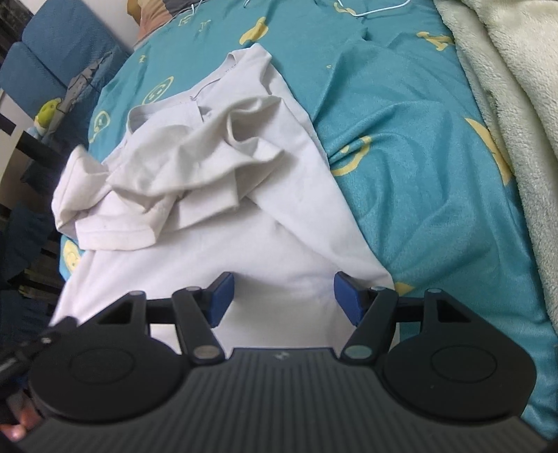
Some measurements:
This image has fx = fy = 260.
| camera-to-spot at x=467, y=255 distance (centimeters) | 13.4 |
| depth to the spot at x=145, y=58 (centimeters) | 50.5 |
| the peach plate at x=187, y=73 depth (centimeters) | Not visible |
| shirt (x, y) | x=223, y=216 |
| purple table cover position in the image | No purple table cover in view |
